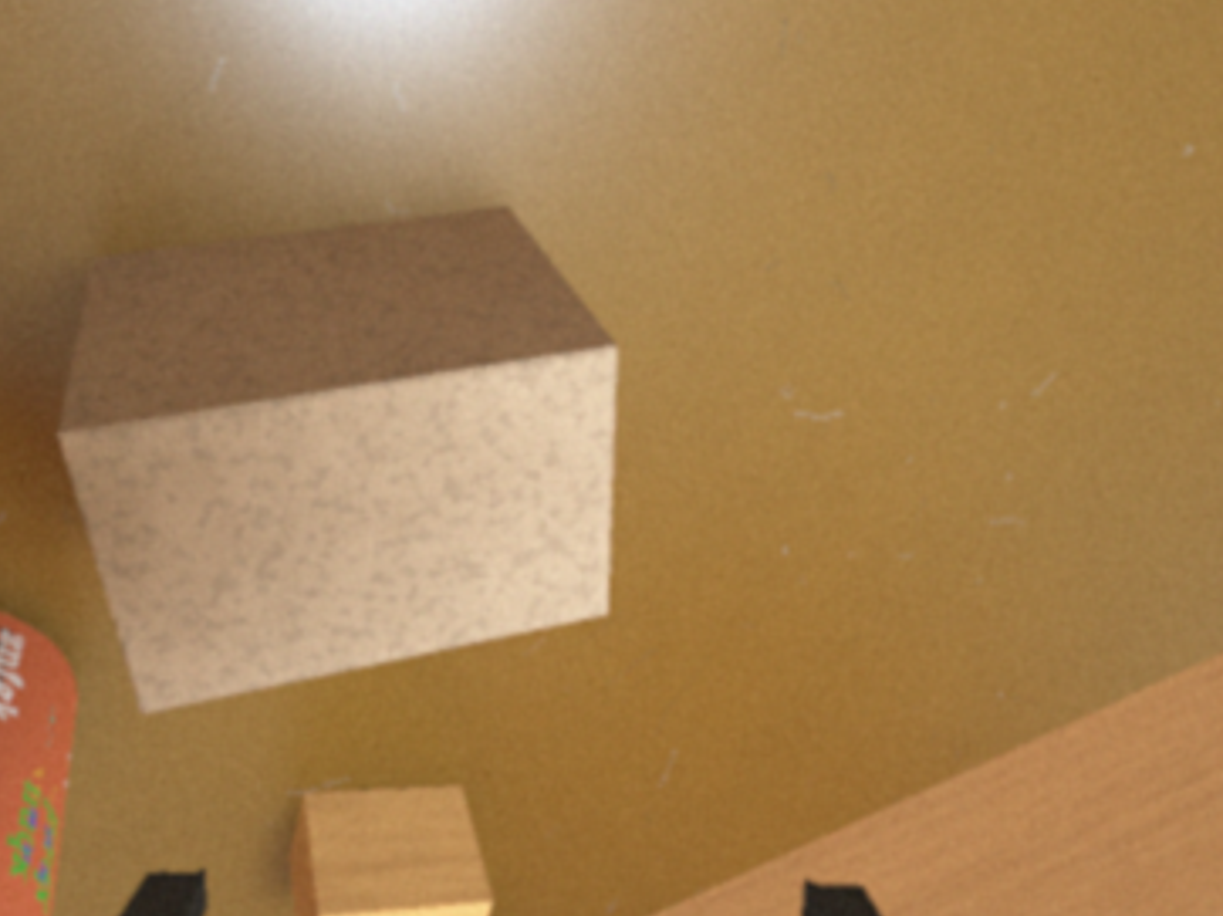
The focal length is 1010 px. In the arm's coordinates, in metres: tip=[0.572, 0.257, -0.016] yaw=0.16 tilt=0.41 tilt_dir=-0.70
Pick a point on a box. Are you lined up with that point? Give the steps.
Box: pixel (339, 447)
Spot straight below the gripper: (393, 511)
Error right in the picture ≈ -0.009 m
Error up in the picture ≈ 0.015 m
Picture right, in the arm's axes = (cos(yaw), sin(yaw)) = (cos(0.16), sin(0.16)) = (0.987, 0.159)
Picture up, in the arm's axes = (-sin(yaw), cos(yaw)) = (-0.159, 0.987)
Move = error right · picture right + error up · picture up = -0.009 · (0.987, 0.159) + 0.015 · (-0.159, 0.987) = (-0.011, 0.013) m
Goal = tip + move = (0.572, 0.257) + (-0.011, 0.013) = (0.561, 0.270) m
Length of the move = √((-0.011)² + 0.013²) = 0.017 m
Lined up (within 0.02 m)? 0.017 < 0.02, so yes
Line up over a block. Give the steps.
Block: pixel (386, 883)
Spot straight below the gripper: (393, 511)
Error right in the picture ≈ -0.004 m
Error up in the picture ≈ -0.161 m
Picture right, in the arm's axes = (cos(yaw), sin(yaw)) = (cos(0.16), sin(0.16)) = (0.987, 0.159)
Picture up, in the arm's axes = (-sin(yaw), cos(yaw)) = (-0.159, 0.987)
Move = error right · picture right + error up · picture up = -0.004 · (0.987, 0.159) + (-0.161) · (-0.159, 0.987) = (0.022, -0.160) m
Goal = tip + move = (0.572, 0.257) + (0.022, -0.160) = (0.594, 0.097) m
Length of the move = √(0.022² + (-0.160)²) = 0.162 m
Lined up already (within 0.02 m)? 0.162 ≥ 0.02, so no
